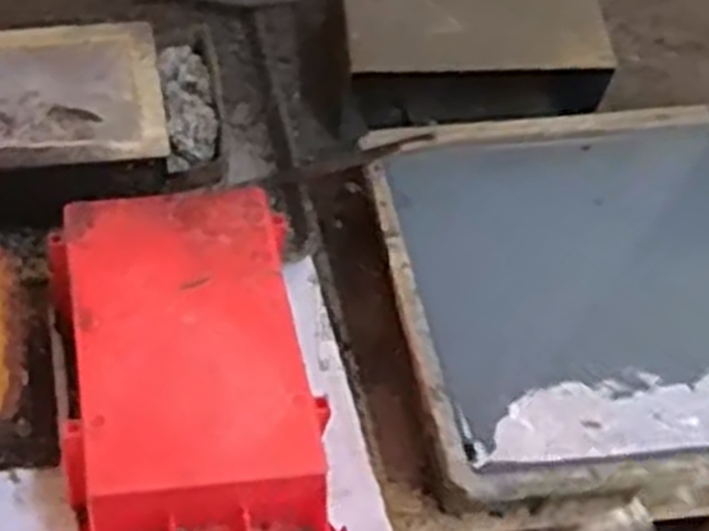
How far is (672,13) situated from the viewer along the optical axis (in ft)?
3.36

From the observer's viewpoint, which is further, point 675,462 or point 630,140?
point 630,140

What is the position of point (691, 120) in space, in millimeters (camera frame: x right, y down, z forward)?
(248, -110, 849)

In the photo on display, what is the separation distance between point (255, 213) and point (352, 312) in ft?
0.55

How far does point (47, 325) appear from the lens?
0.70 meters

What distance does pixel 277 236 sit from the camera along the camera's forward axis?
0.65 m

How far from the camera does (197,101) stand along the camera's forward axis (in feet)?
2.44

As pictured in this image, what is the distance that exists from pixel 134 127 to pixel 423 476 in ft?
1.05

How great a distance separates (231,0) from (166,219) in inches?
13.83

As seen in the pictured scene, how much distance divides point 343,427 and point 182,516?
0.539 ft

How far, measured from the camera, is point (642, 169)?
32.36 inches

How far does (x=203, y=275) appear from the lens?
2.031 feet

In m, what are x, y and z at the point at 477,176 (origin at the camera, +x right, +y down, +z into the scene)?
(0.088, -0.068, 0.811)

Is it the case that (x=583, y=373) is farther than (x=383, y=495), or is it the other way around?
(x=583, y=373)

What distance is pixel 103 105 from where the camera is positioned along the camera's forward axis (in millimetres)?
725

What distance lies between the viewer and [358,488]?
66.9cm

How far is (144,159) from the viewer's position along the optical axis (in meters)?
0.71

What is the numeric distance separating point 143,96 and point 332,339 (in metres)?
0.23

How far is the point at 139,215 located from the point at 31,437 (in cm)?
16.8

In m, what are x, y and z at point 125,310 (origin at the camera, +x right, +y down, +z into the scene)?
(-0.139, 0.027, 0.593)
